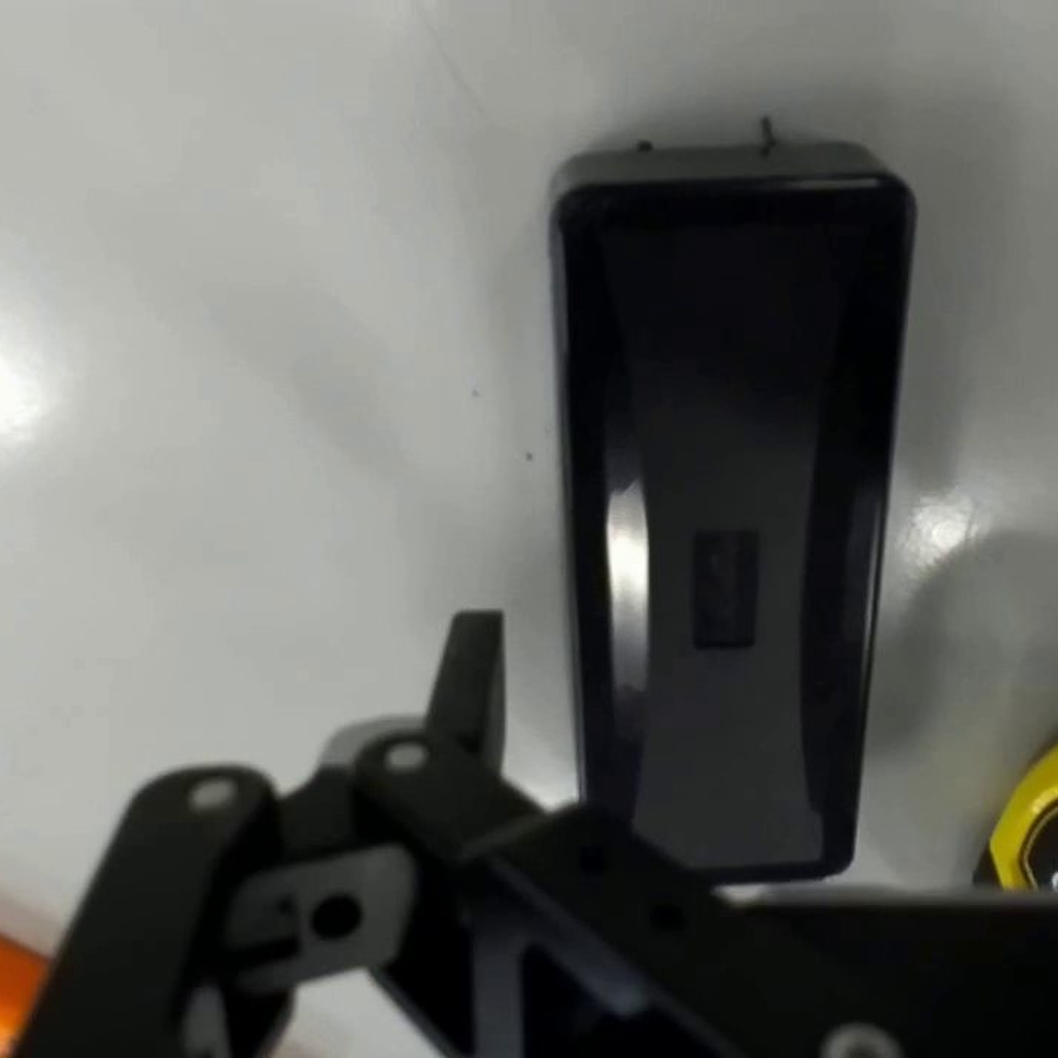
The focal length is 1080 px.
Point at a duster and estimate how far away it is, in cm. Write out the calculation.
Position in the image: (726, 484)
Opposite edges: (566, 509), (886, 509)
Apparent size = 886 − 566 = 320 px
Physical size ≈ 4.8 cm
Distance from the camera = focal length × physical size / apparent size = 1080 × 4.8 / 320 = 16.2 cm
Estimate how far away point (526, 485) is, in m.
0.185
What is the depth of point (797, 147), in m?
0.156
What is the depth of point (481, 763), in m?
0.115
